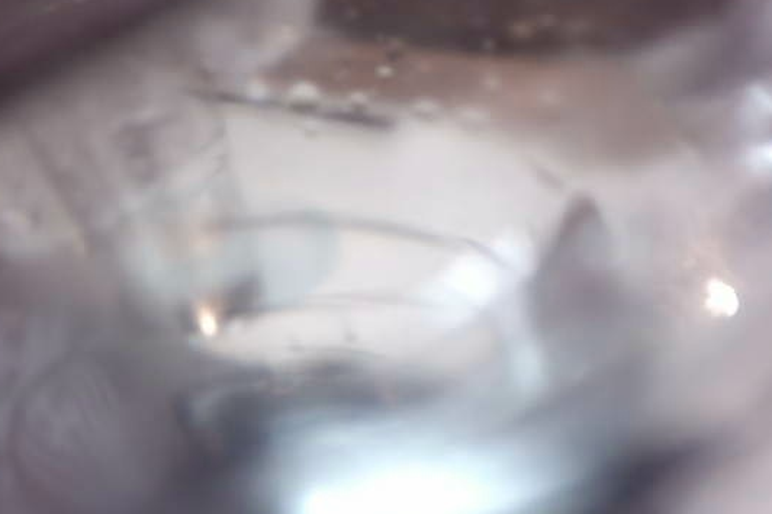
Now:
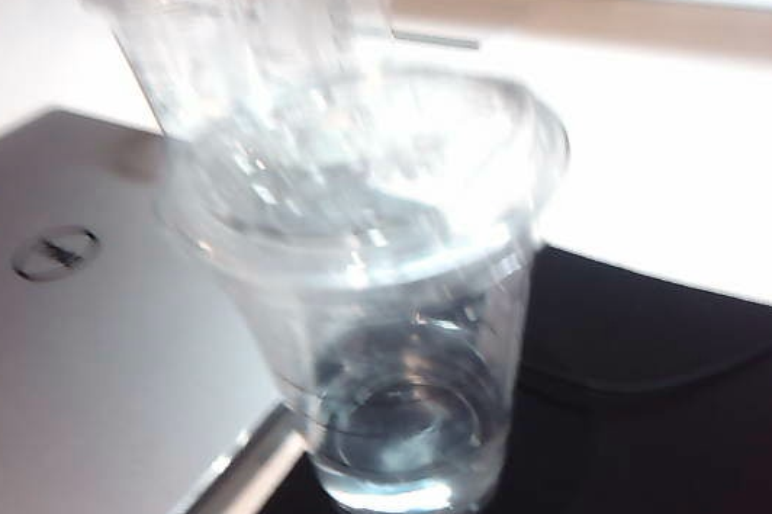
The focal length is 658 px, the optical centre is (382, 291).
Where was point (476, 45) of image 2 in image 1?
[392, 120]
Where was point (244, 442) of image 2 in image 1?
out of view
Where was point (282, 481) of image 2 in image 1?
out of view
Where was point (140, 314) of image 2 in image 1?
out of view
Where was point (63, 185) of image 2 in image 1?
out of view
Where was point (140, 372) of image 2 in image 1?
out of view
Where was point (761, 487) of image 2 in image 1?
out of view
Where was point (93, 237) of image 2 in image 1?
out of view
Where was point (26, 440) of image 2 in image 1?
out of view
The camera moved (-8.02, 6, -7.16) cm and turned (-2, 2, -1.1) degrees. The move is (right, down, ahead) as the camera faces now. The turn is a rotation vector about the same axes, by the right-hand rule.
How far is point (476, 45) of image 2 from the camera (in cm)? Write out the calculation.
In image 1: (392, 120)
Lens distortion: small
Without the rotation = (392, 120) rotated by (2, -2, 1.1) degrees = (373, 95)
Shift in x = 373 - 476 = -103 px
Pixels from centre = 373 - 382 = -9 px
Depth = (focal length × move right - pixels from centre × move ahead) / shift = (658 × (-8.02) - (-9) × (-7.16)) / (-103) = (-5277.16 - 64.44) / (-103) = -5341.6 / (-103) = 51.9 cm
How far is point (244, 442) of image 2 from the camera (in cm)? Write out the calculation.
In image 1: out of view, so can't triangulate
Depth by eye ≈ 23.1 cm
